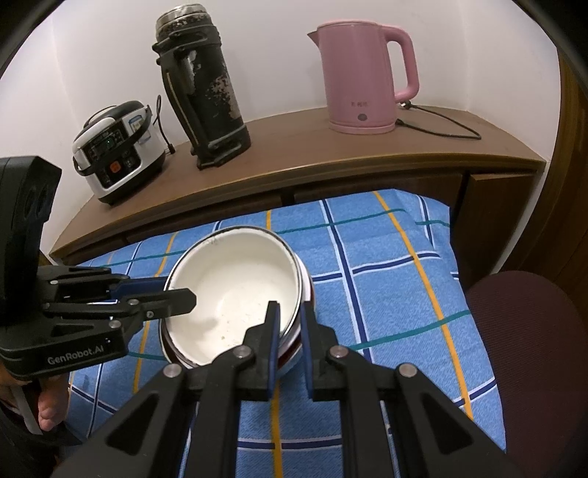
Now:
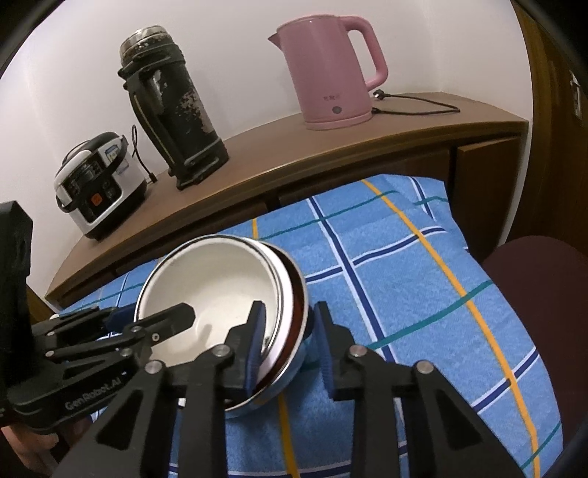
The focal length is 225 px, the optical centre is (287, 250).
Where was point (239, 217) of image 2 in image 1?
[254, 207]
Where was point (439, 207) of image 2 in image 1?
[439, 231]
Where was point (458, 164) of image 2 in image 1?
[467, 190]
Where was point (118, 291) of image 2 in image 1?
[129, 259]
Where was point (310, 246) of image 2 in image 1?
[318, 249]
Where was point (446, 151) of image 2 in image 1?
[459, 175]
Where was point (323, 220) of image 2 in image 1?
[333, 225]
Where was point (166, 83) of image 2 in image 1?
[200, 64]
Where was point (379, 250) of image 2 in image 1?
[377, 264]
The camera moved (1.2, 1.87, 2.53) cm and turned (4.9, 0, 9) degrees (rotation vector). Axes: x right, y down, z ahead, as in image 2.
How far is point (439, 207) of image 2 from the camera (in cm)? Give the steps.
In image 1: (439, 231)
Lens distortion: too large to triangulate
Depth: about 24.4 cm
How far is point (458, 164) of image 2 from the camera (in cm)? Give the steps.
In image 1: (467, 190)
Lens distortion: too large to triangulate
Depth: about 31.1 cm
